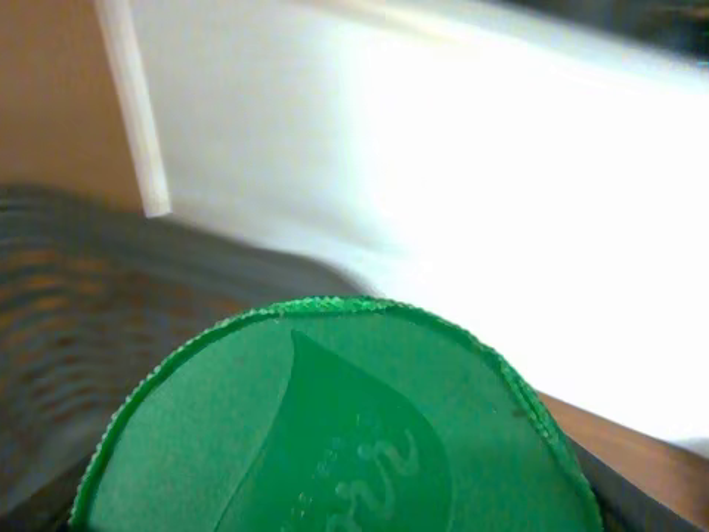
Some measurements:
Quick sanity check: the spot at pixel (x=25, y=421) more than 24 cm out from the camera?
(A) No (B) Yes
B
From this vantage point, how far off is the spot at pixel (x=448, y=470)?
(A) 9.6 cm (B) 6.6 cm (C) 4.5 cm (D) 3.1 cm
B
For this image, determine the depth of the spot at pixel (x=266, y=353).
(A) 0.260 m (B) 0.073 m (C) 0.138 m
B
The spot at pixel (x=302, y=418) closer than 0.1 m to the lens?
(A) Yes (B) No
A
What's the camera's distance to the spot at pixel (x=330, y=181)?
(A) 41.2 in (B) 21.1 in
B
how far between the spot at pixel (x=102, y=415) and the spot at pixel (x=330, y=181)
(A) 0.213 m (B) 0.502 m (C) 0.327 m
C
